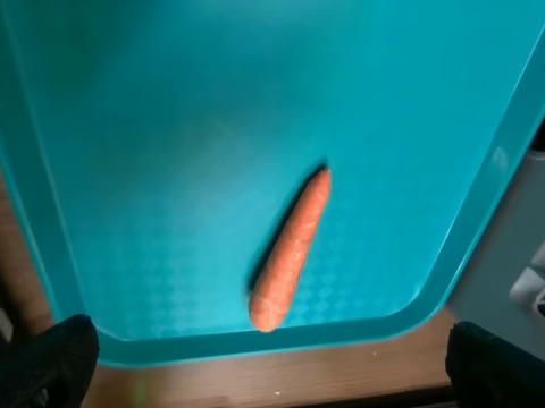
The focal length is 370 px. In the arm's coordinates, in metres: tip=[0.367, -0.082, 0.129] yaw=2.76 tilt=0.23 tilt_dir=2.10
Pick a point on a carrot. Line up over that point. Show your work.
Carrot: at (274, 294)
Where the gripper would land: (228, 131)
Offset right in the image ≈ 0.022 m
Offset up in the image ≈ -0.111 m
Image right, in the arm's axes = (cos(yaw), sin(yaw)) = (cos(2.76), sin(2.76)) = (-0.928, 0.372)
Image up, in the arm's axes = (-sin(yaw), cos(yaw)) = (-0.372, -0.928)
Move = offset right * image right + offset up * image up = 0.022 * (-0.928, 0.372) + (-0.111) * (-0.372, -0.928) = (0.021, 0.111) m
Target = tip + move = (0.367, -0.082) + (0.021, 0.111) = (0.388, 0.029) m
Distance to move = sqrt(0.021^2 + 0.111^2) = 0.113 m
Lined up already (within 0.02 m)? 0.113 >= 0.02, so no
